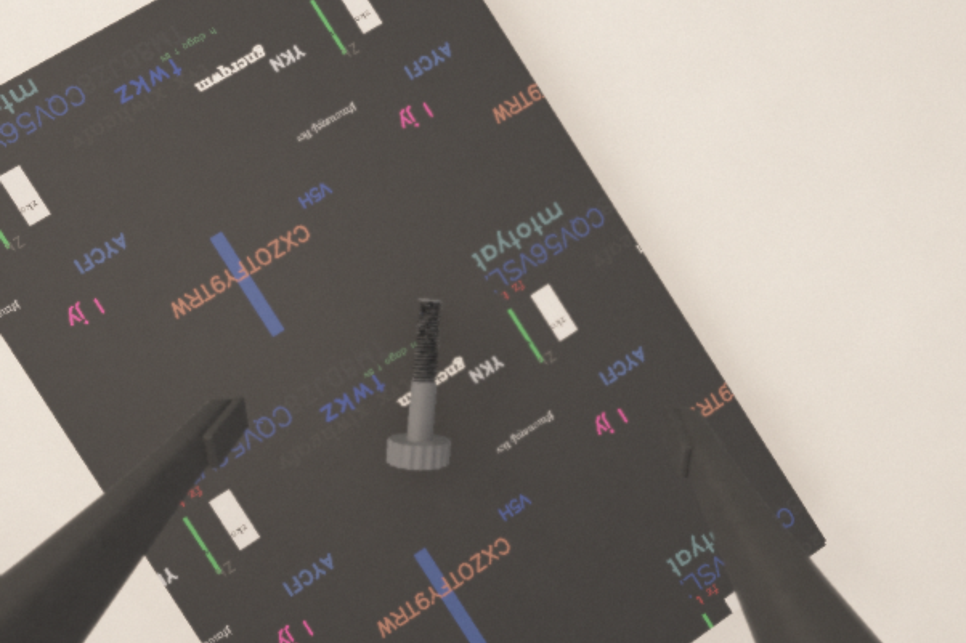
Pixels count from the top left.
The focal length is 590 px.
**Question:** What's the image-vertical offset of the bolt at (421, 436) from the gripper's line in the wrist camera?
**Answer:** 1.1 cm down

**Question:** which direction should the robot hand go, and how much, to face the book at (292, 286) straight on
Options: 4.1 cm to the right / 1.7 cm up | 4.1 cm to the left / 1.7 cm up
**Answer:** 4.1 cm to the left / 1.7 cm up

**Question:** What planar nudge makes the fingers point straight at the surface at (547, 225)?
Options: 2.1 cm to the left / 3.0 cm up | 2.1 cm to the right / 3.0 cm down | 2.1 cm to the right / 3.0 cm up | 2.1 cm to the left / 3.0 cm down
**Answer:** 2.1 cm to the right / 3.0 cm up

**Question:** How far in front of the tool tip does the book at (292, 286) sit along the approach axis, ignoring sideways offset?
Options: 2.9 cm | 5.2 cm
**Answer:** 2.9 cm

**Question:** Please report the distance between the fingertips and the surface at (616, 143).
Options: 8.6 cm | 18.0 cm | 78.7 cm | 37.7 cm
**Answer:** 8.6 cm

**Question:** The gripper tips — how far from the surface at (276, 422)?
Options: 7.9 cm | 12.9 cm | 4.9 cm | 3.0 cm
**Answer:** 4.9 cm

